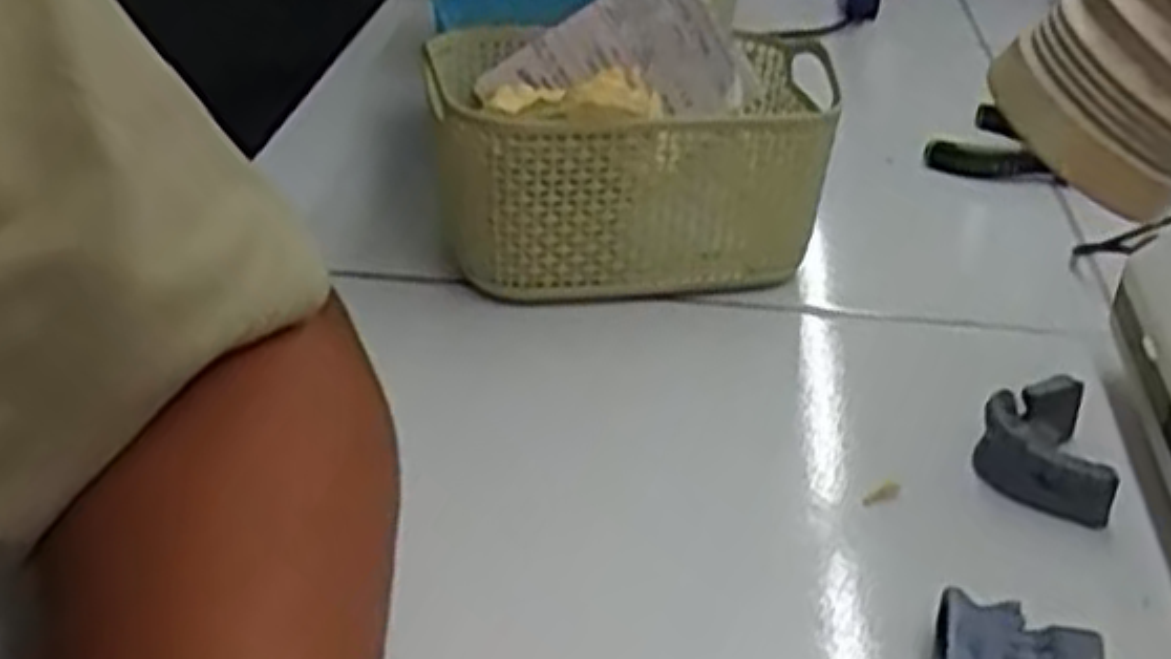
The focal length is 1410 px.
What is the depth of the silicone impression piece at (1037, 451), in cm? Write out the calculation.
Opposite edges: (1064, 374), (1064, 520)
Real span ~ 5.2 cm
Span in pixels = 520 - 374 = 146 px
Depth = focal length * real span / span in pixels = 1410 * 5.2 / 146 = 50.2 cm
